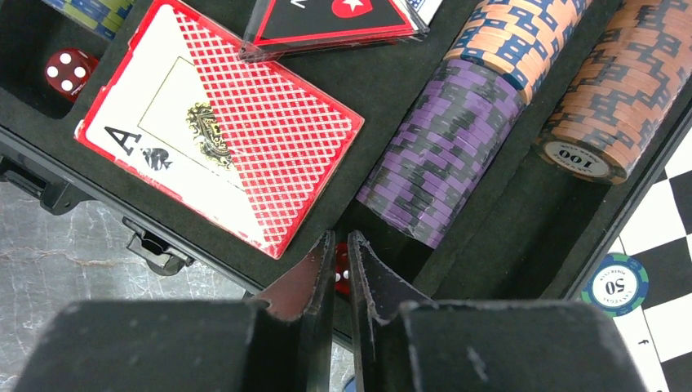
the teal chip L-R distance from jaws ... Right by 16.8 cm
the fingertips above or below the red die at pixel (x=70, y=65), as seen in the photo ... Below
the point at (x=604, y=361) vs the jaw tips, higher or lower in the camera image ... Lower
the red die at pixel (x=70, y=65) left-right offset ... Left by 11.0 cm
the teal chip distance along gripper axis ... 1.0 cm
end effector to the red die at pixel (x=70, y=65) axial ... 5.0 cm
